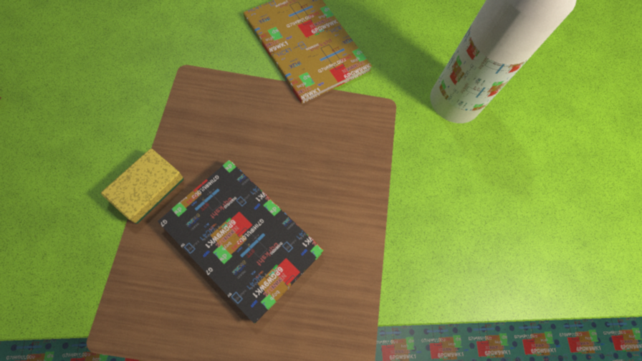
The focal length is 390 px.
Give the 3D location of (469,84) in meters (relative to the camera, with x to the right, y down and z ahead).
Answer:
(0.211, -0.137, 0.549)

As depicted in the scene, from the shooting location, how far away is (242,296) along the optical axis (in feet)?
1.630

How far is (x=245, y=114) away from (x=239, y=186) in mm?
131

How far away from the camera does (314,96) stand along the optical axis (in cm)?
63.4

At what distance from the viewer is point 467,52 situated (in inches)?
20.49

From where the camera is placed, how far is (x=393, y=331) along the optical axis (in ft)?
4.629

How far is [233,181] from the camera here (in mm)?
550

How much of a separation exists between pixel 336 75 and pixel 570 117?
408 mm

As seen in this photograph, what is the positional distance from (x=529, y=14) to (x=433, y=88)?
0.231 meters

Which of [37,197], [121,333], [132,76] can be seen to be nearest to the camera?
[121,333]

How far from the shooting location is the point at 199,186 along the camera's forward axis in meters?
0.543

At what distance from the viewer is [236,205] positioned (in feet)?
1.766

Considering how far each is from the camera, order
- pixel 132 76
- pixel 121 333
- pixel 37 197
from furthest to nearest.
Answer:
1. pixel 132 76
2. pixel 37 197
3. pixel 121 333

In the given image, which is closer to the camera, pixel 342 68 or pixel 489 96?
pixel 489 96

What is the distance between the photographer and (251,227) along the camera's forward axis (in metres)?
0.529

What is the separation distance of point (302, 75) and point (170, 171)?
0.846 feet

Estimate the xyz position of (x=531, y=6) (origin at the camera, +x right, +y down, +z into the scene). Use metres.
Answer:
(0.227, -0.189, 0.417)

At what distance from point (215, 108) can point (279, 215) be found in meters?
0.212

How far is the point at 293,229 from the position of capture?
53.2 centimetres

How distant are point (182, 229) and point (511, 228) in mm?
479

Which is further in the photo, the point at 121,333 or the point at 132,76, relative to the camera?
the point at 132,76

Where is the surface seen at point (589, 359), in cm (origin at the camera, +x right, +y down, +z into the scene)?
(99.4, 66.2, 143.0)

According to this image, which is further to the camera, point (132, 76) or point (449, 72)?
point (132, 76)
